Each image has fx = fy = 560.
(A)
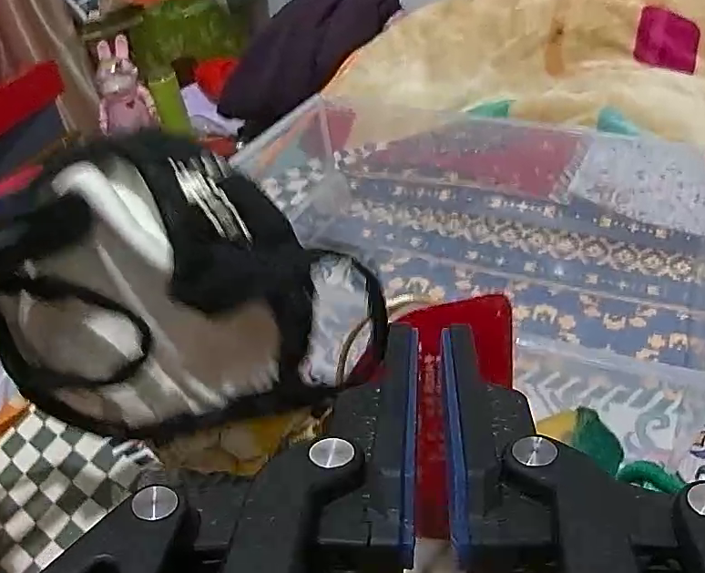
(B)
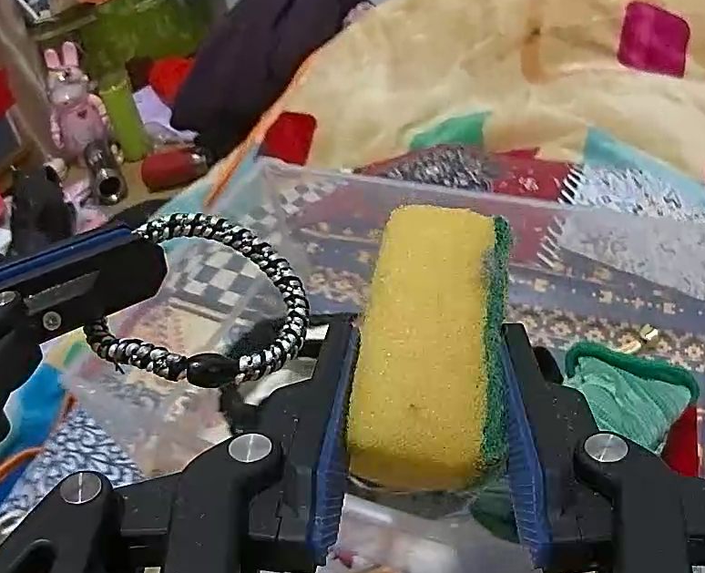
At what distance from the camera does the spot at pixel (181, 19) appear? Estimated at 62.3 in.
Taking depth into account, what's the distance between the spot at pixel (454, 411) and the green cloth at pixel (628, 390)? Around 4.6 in, point to point.
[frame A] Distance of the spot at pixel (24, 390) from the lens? It's 6.7 in away.
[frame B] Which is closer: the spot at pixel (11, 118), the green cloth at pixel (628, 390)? It looks like the green cloth at pixel (628, 390) is nearer.
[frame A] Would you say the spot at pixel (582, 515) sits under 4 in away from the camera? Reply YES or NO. YES
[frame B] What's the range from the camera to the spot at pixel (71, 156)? The depth is 42.3 in.
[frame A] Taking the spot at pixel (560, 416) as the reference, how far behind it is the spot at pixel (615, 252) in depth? That's about 4.6 in.
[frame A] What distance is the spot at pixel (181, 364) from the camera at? Estimated at 6.4 in.
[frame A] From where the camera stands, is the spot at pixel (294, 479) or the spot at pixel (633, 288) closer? The spot at pixel (294, 479) is the nearer one.
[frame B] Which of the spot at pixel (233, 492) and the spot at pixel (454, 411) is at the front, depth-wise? the spot at pixel (233, 492)
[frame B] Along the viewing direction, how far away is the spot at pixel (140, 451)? It's 9.2 in away.
